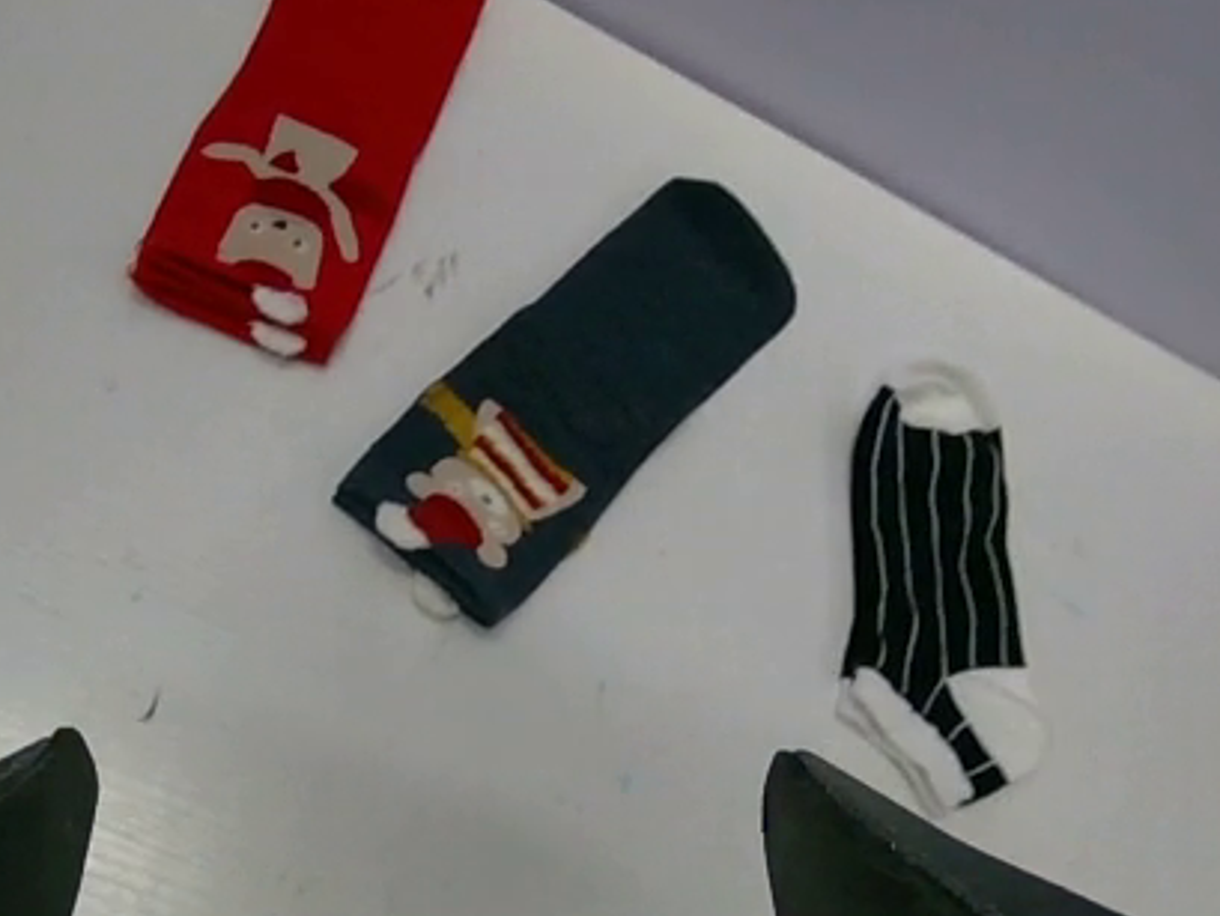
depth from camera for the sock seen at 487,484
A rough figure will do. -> roughly 45 centimeters
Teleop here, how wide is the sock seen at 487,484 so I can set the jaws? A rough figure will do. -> roughly 8 centimeters
